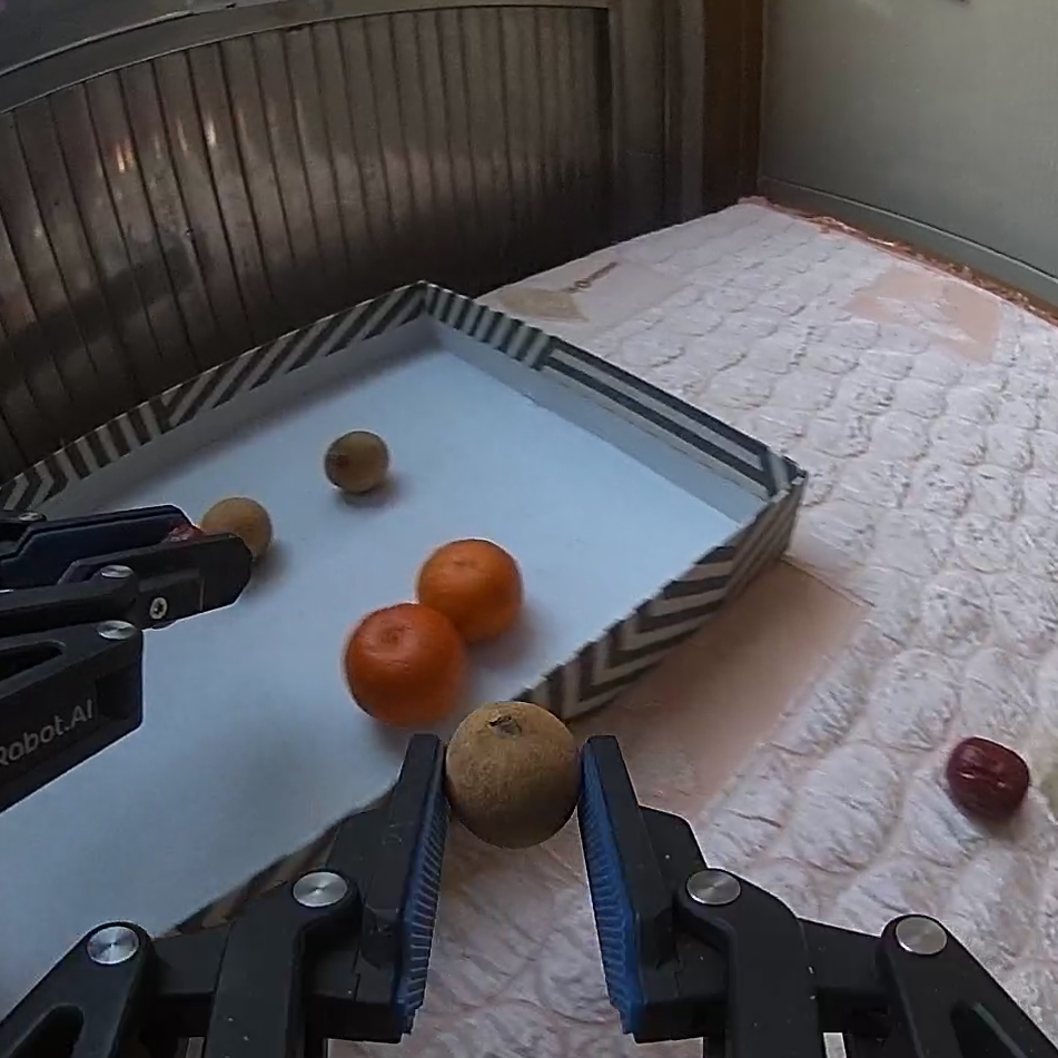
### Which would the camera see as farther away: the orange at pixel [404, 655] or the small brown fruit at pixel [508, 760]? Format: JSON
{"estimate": "orange"}

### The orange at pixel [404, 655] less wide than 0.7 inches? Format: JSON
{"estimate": false}

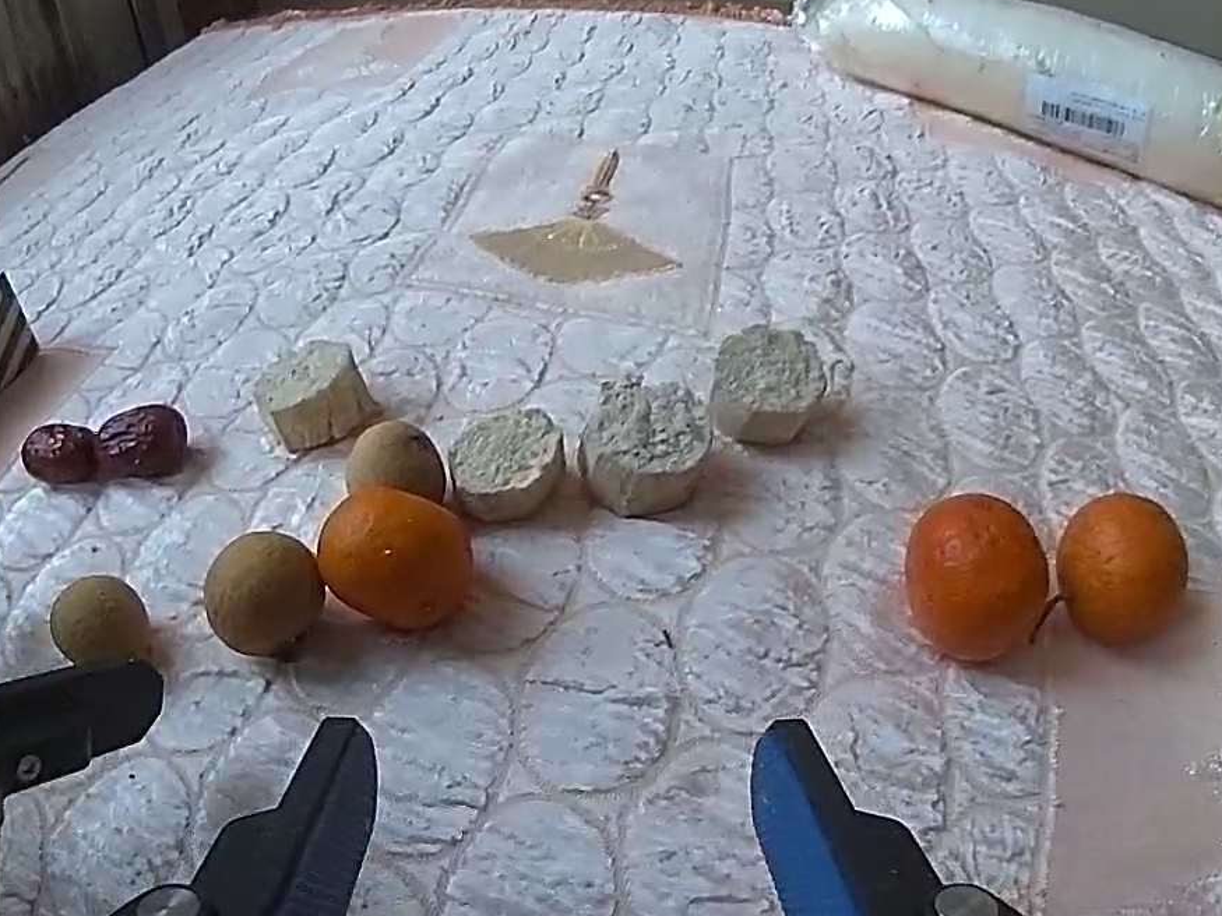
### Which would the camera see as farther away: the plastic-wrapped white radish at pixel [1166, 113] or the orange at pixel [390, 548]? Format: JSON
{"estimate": "plastic-wrapped white radish"}

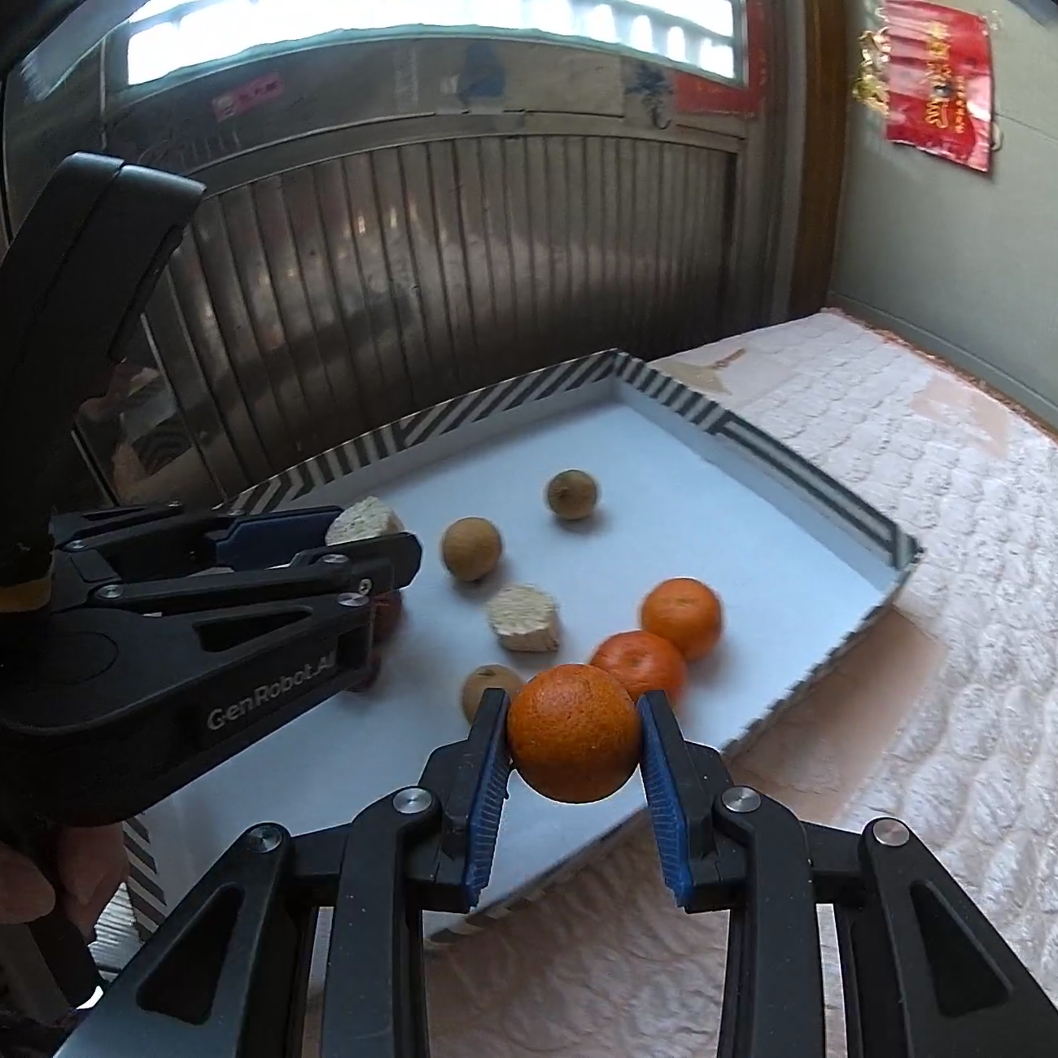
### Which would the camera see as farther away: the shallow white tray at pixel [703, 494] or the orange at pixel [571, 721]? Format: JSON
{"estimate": "shallow white tray"}

